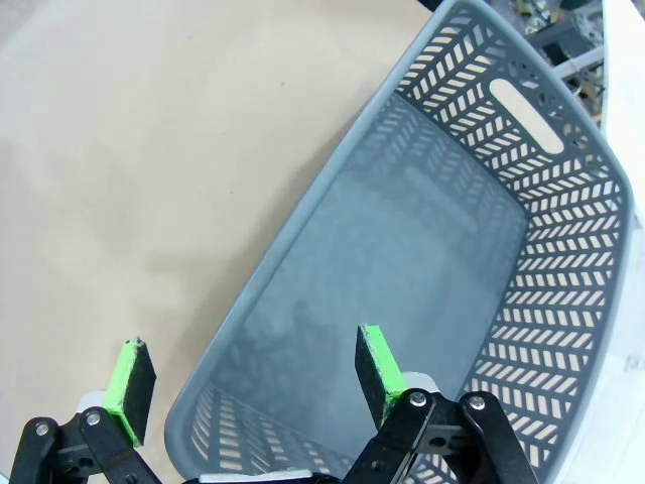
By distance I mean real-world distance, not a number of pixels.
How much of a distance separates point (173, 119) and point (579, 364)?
33.5 centimetres

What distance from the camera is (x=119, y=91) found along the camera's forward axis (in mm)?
224

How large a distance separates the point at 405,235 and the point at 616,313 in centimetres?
17.5

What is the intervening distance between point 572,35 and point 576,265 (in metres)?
2.00

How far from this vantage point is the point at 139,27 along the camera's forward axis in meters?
0.23

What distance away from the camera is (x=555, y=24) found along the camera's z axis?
141.0cm

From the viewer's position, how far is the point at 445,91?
0.27m

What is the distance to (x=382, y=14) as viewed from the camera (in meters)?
0.31

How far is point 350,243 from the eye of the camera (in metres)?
0.27

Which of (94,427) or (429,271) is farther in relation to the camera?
(429,271)

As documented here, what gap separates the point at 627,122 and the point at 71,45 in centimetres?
84.8

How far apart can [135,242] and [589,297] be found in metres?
0.33

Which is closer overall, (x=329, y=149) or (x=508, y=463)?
(x=508, y=463)

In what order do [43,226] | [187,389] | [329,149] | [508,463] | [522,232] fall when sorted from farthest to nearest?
[522,232] → [329,149] → [43,226] → [187,389] → [508,463]

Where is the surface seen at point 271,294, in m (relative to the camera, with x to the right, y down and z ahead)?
(-0.035, 0.030, 0.245)

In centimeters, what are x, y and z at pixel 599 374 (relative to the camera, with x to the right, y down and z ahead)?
(18.4, 8.3, 18.4)

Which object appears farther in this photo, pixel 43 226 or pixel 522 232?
pixel 522 232

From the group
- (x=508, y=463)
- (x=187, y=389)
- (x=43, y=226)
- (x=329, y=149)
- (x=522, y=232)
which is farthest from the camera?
(x=522, y=232)

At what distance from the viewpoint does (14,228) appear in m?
0.19

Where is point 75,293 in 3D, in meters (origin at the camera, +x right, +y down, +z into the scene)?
(-0.166, 0.029, 0.204)

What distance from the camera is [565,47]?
149.9cm

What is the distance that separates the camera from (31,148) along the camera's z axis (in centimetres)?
19.9

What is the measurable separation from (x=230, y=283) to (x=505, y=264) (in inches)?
9.64
